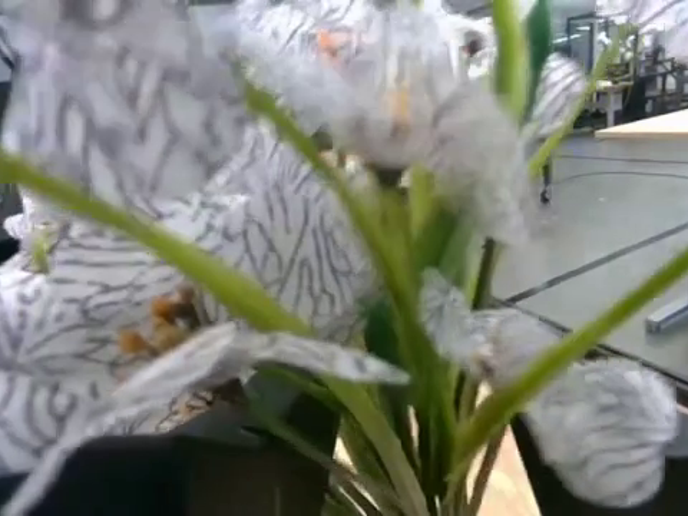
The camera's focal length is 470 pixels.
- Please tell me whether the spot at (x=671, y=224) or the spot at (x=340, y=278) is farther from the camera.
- the spot at (x=671, y=224)
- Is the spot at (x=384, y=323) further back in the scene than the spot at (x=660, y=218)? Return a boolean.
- false
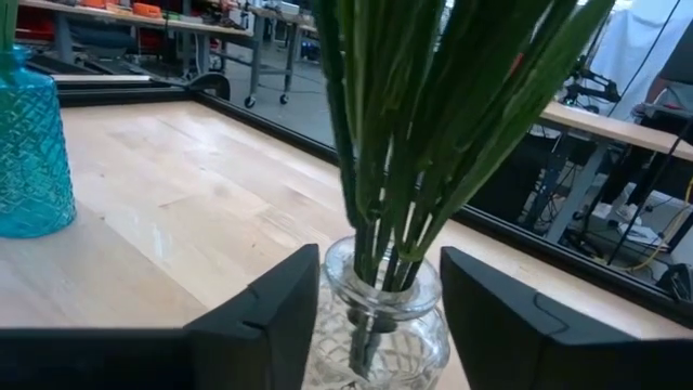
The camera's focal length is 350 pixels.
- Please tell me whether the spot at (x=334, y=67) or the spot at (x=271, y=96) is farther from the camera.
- the spot at (x=271, y=96)
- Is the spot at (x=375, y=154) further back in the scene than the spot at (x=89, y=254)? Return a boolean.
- false
